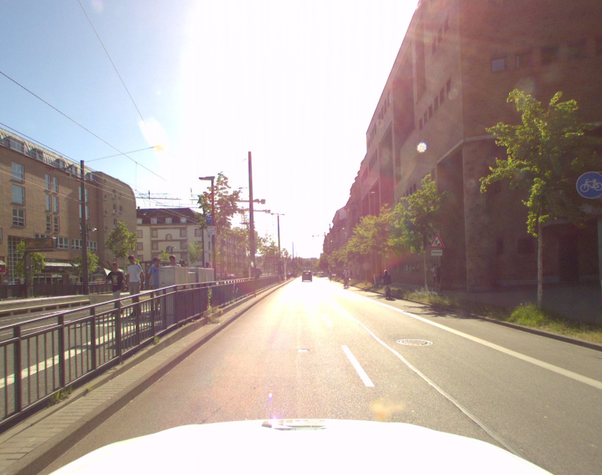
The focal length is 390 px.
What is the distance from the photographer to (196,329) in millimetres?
9609

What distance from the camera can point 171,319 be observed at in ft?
27.8

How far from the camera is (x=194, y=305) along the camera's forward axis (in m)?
10.0

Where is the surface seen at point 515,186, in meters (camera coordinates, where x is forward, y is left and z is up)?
(11.44, -6.06, 1.39)

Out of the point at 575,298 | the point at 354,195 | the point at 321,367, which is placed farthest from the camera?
the point at 354,195

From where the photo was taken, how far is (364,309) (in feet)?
52.3

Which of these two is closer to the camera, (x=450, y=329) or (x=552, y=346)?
(x=552, y=346)

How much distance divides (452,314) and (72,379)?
12.8m

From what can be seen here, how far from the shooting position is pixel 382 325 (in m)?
11.2

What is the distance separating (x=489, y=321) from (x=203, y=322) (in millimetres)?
8683

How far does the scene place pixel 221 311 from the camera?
12859mm

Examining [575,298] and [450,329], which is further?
[575,298]

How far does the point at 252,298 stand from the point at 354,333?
1256 centimetres

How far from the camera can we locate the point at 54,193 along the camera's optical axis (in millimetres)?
54267

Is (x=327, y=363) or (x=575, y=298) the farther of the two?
(x=575, y=298)

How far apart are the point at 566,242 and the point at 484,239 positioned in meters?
6.10

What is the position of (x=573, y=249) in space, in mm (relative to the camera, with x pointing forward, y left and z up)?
(25030, -16985, -833)

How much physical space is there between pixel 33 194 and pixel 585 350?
59227 millimetres

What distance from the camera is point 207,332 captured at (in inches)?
367

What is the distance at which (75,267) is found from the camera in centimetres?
4881

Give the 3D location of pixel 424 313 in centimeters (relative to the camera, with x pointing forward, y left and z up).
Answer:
(1439, -454, -280)

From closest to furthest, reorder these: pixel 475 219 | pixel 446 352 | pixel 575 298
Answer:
1. pixel 446 352
2. pixel 575 298
3. pixel 475 219

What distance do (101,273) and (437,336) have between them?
59.0 meters
